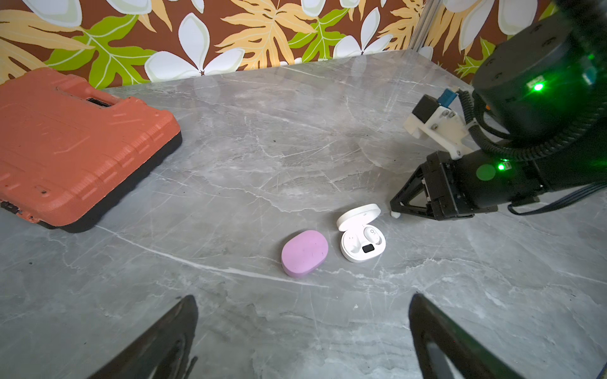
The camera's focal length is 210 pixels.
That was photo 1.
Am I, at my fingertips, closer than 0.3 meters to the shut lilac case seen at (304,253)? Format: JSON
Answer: {"value": true}
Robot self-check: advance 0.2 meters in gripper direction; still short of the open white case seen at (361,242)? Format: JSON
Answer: {"value": false}
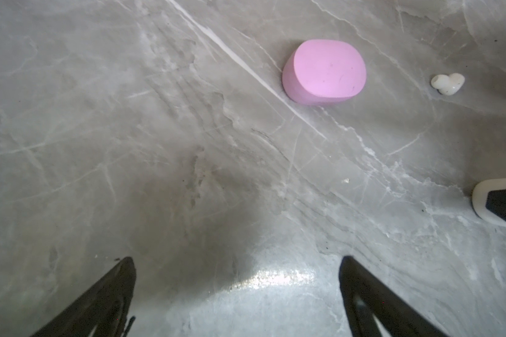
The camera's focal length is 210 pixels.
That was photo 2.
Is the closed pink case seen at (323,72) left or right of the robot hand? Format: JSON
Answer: {"value": "right"}
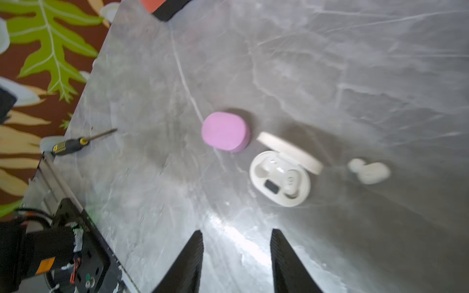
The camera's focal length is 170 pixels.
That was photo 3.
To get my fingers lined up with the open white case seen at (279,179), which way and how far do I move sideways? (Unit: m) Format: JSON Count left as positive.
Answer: {"left_m": -0.046}
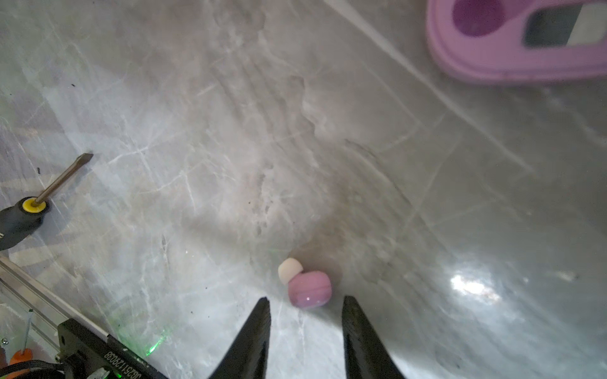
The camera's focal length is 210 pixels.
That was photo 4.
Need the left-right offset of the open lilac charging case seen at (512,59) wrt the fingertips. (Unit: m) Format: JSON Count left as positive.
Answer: {"left_m": -0.056}
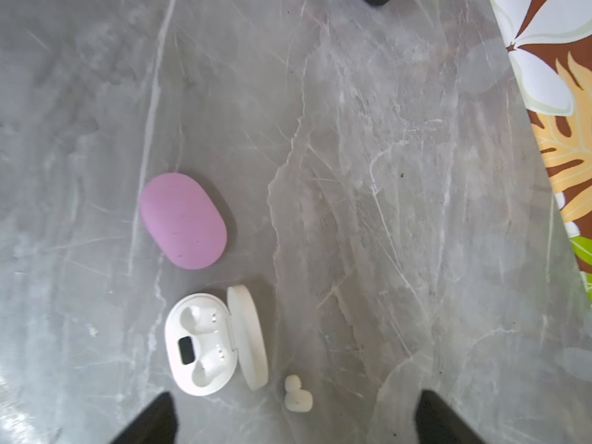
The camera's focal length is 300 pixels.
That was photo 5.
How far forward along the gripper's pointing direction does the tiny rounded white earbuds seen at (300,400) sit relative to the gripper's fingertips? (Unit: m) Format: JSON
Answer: {"value_m": 0.083}
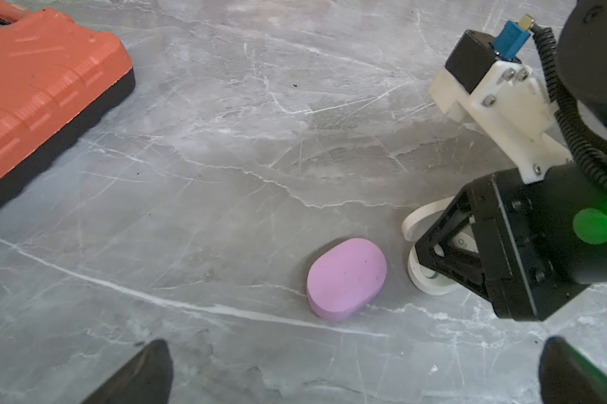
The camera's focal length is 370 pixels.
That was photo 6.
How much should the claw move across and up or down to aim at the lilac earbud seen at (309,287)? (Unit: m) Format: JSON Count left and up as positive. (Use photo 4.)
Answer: {"left_m": -0.004, "up_m": 0.007}
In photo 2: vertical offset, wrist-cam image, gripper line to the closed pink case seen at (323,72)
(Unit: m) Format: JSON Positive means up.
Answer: {"up_m": 0.071}
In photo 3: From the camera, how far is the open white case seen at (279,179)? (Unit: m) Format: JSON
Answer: {"value_m": 0.162}
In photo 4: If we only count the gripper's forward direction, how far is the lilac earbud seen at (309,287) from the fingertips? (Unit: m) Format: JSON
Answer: {"value_m": 0.005}
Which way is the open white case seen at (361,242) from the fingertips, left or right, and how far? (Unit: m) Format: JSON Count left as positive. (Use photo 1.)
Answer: {"left_m": -0.078}
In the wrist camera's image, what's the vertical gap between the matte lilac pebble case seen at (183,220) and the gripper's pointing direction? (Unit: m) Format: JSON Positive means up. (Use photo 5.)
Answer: {"up_m": 0.016}
